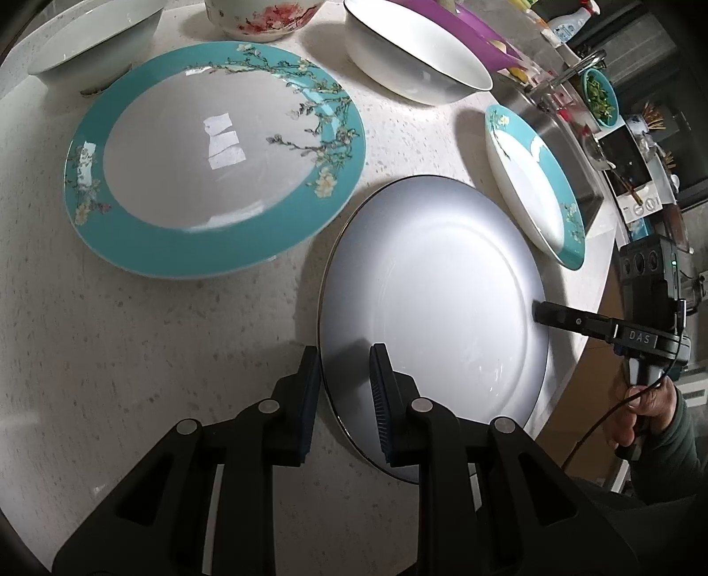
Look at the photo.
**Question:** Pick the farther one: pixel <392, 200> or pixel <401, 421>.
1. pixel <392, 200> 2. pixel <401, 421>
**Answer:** 1.

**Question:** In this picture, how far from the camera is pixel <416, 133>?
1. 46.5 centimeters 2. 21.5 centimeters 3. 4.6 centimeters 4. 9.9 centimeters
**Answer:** 2.

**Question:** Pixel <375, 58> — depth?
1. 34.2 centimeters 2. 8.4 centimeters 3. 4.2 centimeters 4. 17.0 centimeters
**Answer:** 4.

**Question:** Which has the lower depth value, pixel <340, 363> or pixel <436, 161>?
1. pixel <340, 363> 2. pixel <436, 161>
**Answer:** 1.

